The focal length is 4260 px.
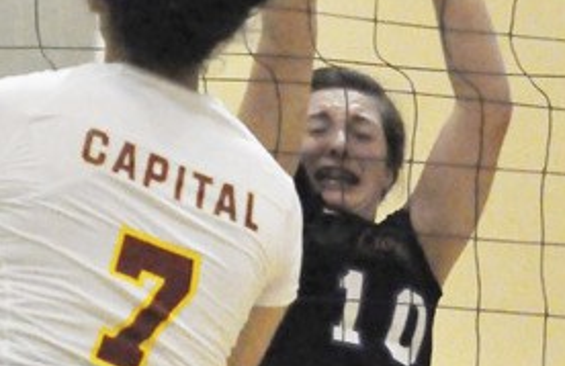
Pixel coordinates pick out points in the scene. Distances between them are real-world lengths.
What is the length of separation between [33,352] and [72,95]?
30 centimetres

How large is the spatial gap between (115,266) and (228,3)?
0.34 metres

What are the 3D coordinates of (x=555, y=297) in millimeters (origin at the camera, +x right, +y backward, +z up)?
(740, -11523, -310)

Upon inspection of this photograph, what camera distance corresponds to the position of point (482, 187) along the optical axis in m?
7.66

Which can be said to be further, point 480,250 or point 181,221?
point 480,250

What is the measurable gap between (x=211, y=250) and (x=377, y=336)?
2.66 metres

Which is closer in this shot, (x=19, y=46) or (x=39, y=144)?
(x=39, y=144)

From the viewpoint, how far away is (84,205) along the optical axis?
14.2 ft

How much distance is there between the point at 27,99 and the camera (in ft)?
14.4

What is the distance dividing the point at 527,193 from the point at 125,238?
7.21m

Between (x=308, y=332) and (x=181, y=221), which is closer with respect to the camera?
(x=181, y=221)

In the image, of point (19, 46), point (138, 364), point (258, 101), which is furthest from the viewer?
point (19, 46)

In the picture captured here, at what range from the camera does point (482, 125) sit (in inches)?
301

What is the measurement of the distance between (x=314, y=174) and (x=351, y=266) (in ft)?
0.79

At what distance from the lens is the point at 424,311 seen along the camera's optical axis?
7.25 m

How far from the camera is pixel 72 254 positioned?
431cm

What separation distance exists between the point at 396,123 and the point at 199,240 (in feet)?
10.4

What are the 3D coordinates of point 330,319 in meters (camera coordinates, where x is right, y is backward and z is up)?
(0.08, -7.10, -0.23)

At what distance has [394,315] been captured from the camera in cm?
718

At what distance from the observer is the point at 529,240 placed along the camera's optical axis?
37.7ft

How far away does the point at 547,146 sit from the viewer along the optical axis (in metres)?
10.5

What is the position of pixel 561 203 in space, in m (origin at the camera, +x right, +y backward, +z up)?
(0.76, -11.53, -0.06)

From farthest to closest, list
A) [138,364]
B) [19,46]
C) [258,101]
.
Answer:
1. [19,46]
2. [258,101]
3. [138,364]
